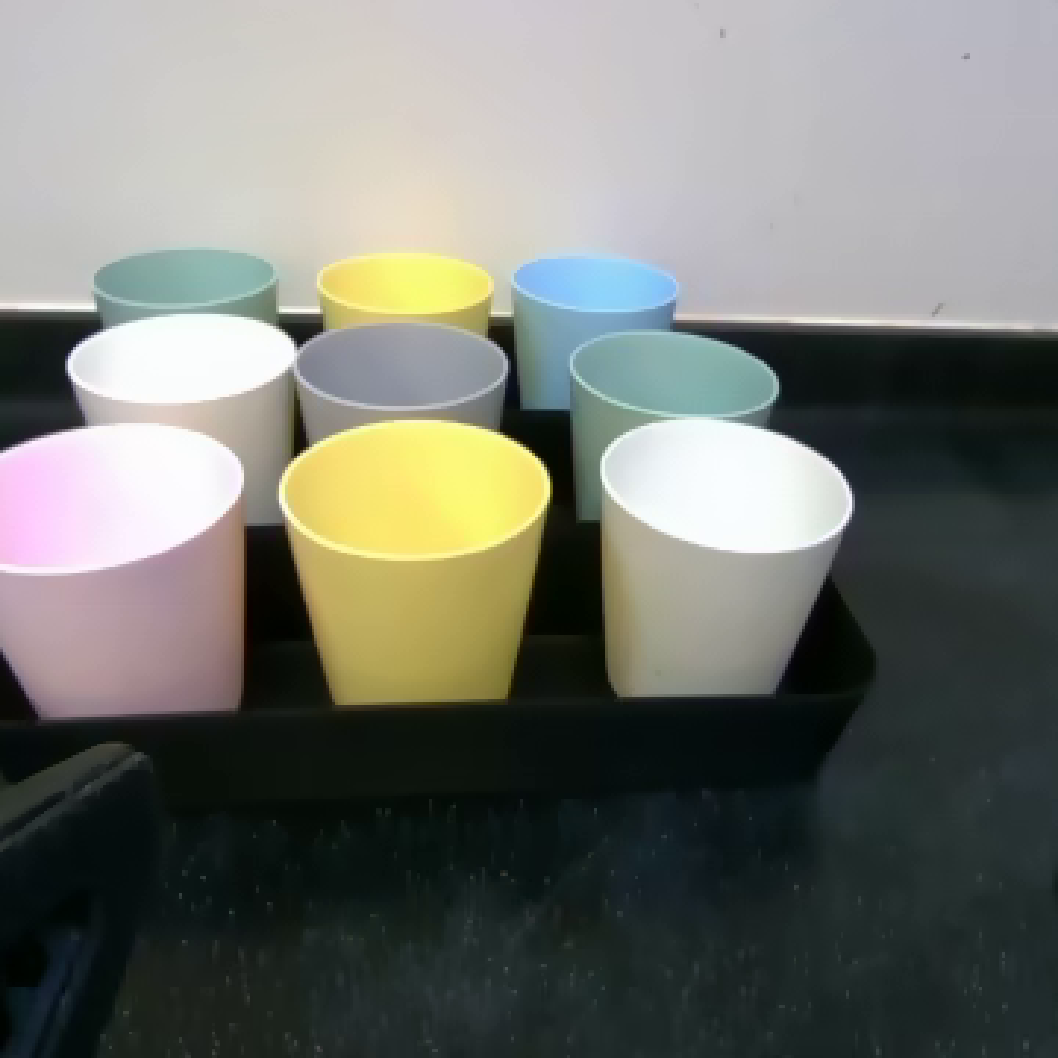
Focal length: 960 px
Checking: how far is the white cup at (730, 504) from my camera right now? (in inches)
Answer:
About 12.2 in
will need to grip the yellow cup at (415, 498), how wide is it
(in inches)
Answer:
About 2.5 in
I need the width of the white cup at (730, 504). (in inches)
Answer:
About 2.5 in
From the white cup at (730, 504), how far is the black tray at (565, 739)? (in inches)
Answer:
About 3.8 in
